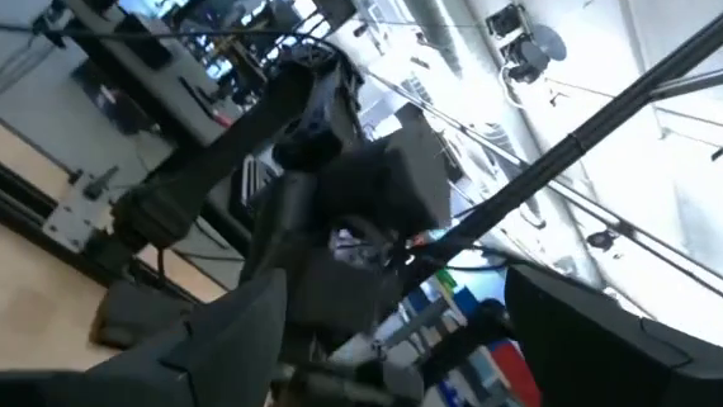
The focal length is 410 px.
Between the spot at (609, 198) and the spot at (212, 150), the more distant from the lens is the spot at (609, 198).
The estimated depth of the spot at (119, 213) from the camera is 0.540 m.
The depth of the spot at (234, 129) exceeds that of the spot at (220, 320) by 0.463 m.
